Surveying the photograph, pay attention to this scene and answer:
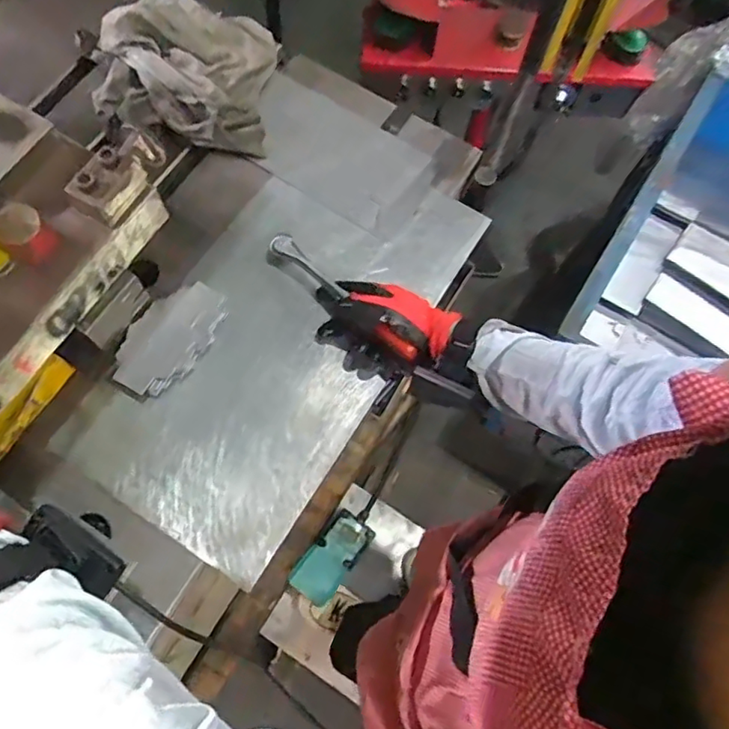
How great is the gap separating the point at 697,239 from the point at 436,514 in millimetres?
961

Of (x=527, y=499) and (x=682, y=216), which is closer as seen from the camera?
(x=527, y=499)

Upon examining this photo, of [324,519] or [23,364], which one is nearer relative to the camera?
[23,364]

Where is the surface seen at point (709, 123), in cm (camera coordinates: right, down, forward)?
(80.8, -56.4, 136.3)

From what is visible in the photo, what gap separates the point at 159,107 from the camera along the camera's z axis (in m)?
0.722

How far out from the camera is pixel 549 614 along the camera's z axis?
0.274 metres

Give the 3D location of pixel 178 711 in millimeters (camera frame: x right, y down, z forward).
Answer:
(-97, 182, 304)

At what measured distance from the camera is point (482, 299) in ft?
6.148

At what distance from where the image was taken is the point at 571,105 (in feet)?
3.959

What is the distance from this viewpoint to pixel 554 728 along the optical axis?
23.9 centimetres

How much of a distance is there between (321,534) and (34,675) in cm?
102.5

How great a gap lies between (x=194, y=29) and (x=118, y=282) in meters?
0.381

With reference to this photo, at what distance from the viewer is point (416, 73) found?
116.9cm

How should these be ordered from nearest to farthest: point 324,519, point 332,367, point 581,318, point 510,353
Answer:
point 510,353 → point 332,367 → point 581,318 → point 324,519

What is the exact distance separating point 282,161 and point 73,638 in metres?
0.578

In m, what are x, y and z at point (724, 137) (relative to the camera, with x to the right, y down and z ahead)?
(0.867, -0.548, 1.402)

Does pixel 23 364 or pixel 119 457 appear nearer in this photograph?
pixel 23 364

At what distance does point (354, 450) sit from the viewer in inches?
53.90

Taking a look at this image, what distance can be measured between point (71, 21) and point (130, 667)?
0.804 m

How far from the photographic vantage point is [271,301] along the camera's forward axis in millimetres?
678

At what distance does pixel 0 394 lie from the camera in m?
0.511

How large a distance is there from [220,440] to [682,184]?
4.501 ft

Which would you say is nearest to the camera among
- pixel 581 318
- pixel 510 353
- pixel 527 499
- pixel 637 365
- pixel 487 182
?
pixel 637 365
